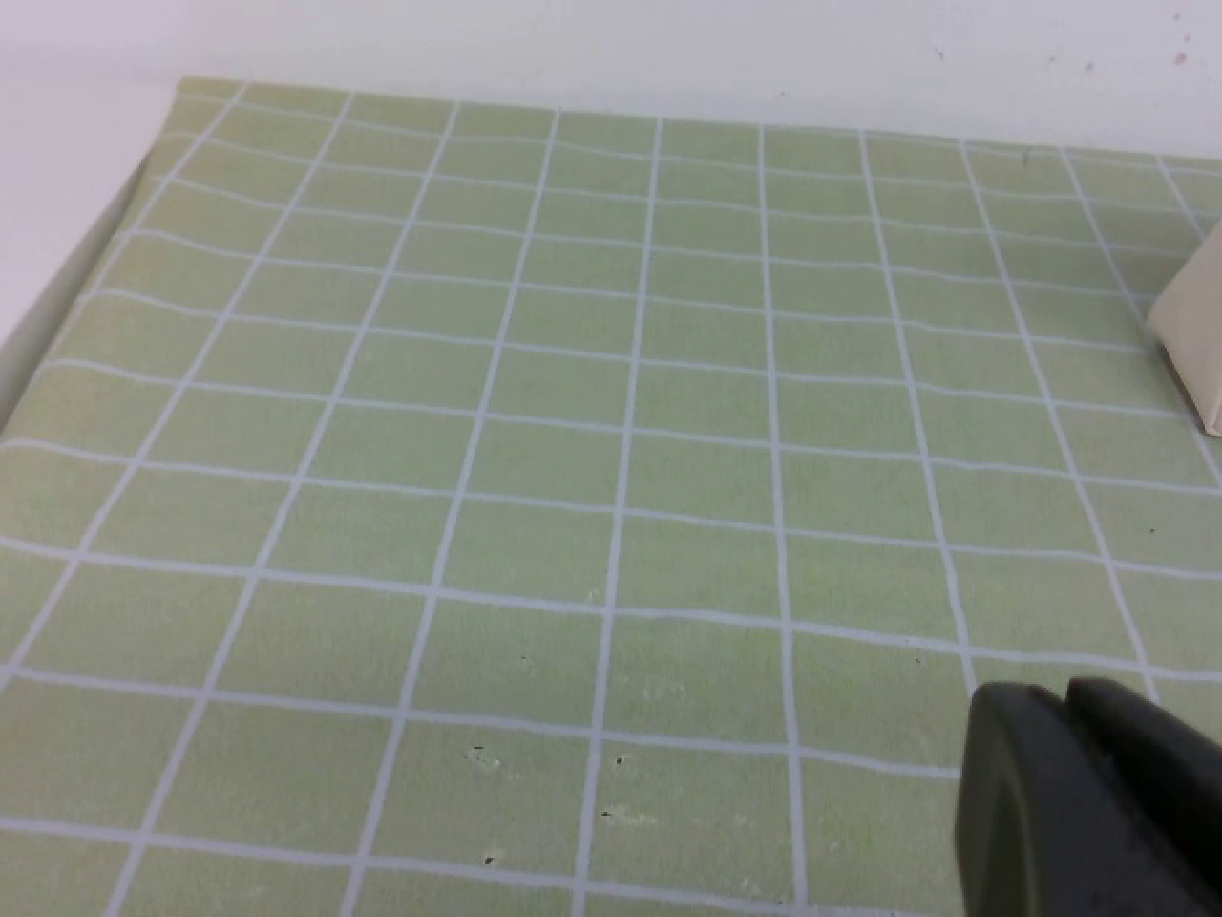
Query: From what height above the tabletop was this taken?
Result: 0.244m
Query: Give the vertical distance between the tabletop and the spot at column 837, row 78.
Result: 0.023m
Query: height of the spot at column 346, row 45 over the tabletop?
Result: 0.022m
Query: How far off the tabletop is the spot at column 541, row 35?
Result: 0.034m
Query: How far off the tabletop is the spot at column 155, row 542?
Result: 0.000m
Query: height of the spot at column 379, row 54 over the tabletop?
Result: 0.018m
